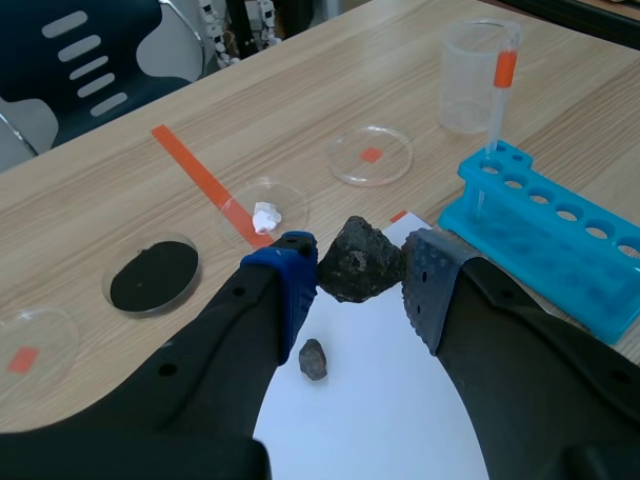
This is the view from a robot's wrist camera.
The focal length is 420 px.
How far does the white paper near (404,432) lie from the point of view of this shot?
Answer: 27.0 centimeters
Give the depth of the spot at (599,348) relative to the camera.
Answer: 7.8 centimeters
Locate a dark grey mineral with one point.
Answer: (359,273)
